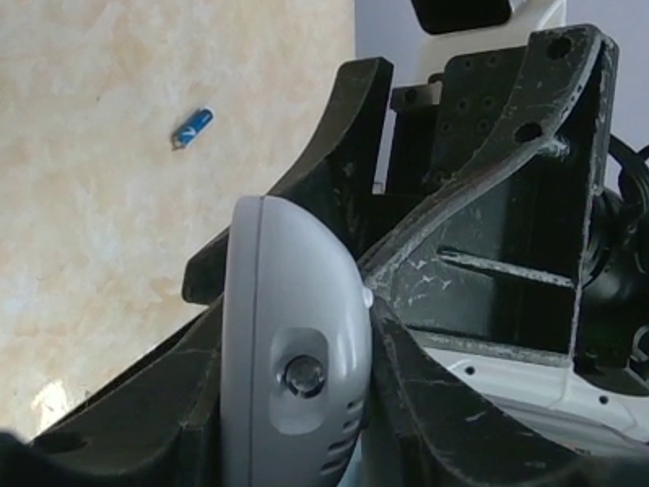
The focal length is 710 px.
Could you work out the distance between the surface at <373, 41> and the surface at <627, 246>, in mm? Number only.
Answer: 580
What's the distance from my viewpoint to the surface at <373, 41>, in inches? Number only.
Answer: 31.6
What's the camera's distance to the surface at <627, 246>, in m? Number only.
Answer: 0.276
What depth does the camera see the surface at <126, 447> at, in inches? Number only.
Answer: 2.8
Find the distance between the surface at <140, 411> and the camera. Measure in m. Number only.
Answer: 0.085
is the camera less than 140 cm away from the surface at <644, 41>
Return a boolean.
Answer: True
